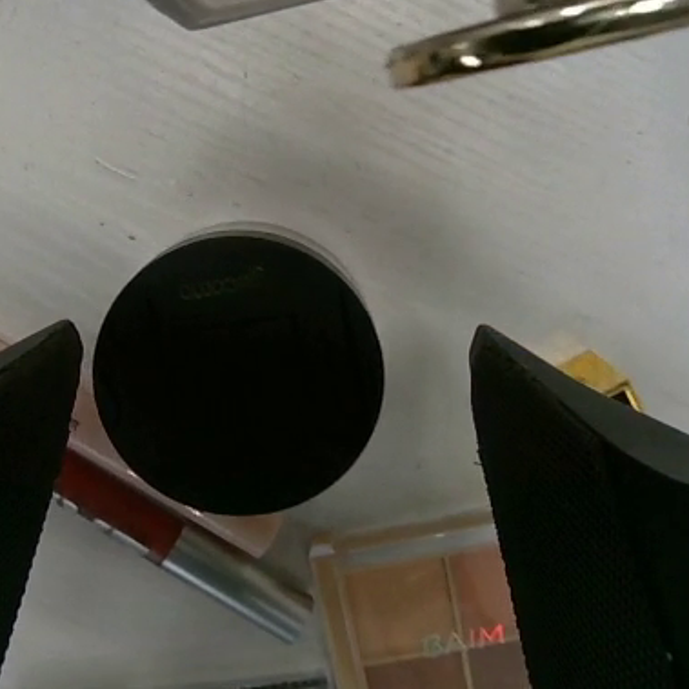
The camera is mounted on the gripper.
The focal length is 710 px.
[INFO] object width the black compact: 6.2 cm
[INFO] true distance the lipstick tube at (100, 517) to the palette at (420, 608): 8.5 cm
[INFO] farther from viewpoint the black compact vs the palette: the palette
